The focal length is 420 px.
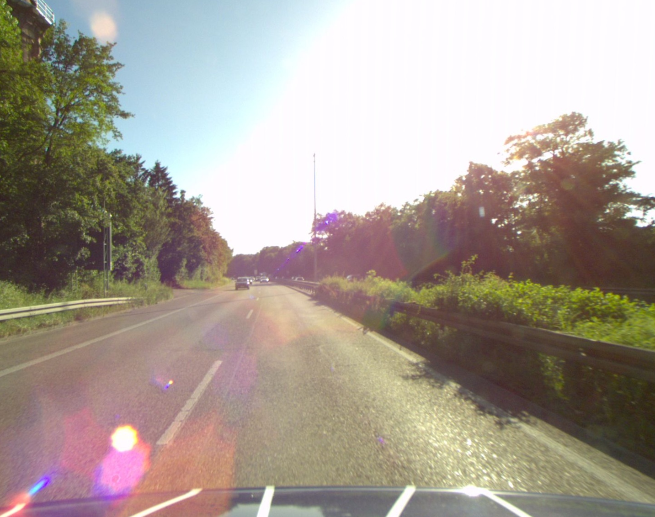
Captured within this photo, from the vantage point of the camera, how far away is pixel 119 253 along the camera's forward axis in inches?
1072

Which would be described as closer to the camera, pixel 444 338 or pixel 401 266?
pixel 444 338

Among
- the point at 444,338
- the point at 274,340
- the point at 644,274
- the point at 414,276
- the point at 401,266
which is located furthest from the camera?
the point at 401,266

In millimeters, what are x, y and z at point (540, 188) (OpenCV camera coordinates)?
(14451, -4777, 31681)

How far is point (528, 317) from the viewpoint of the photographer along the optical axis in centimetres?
683

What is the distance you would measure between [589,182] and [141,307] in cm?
2922

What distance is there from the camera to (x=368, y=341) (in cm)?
1029

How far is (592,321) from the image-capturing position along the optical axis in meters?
7.13

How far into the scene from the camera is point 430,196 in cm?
6185

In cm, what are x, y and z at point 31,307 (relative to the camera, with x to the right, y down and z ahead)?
(-1189, 194, 1504)

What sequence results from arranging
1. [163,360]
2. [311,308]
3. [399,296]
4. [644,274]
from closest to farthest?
[163,360]
[399,296]
[311,308]
[644,274]

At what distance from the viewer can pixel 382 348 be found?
9360mm

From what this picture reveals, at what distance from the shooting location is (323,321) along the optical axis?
14.8m

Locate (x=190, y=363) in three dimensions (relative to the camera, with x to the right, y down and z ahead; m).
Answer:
(-2.76, 2.09, 7.86)

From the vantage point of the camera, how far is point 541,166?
39.1 m

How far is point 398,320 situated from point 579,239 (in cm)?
2513

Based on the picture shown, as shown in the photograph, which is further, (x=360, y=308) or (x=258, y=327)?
(x=360, y=308)

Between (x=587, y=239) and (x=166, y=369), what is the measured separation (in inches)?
1266

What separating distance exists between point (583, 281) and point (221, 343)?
28.5 m

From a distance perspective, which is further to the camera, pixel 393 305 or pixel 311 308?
pixel 311 308

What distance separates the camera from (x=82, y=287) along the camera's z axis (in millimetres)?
22589

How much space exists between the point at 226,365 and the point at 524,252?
3376 centimetres

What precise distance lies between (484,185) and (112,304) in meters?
36.0
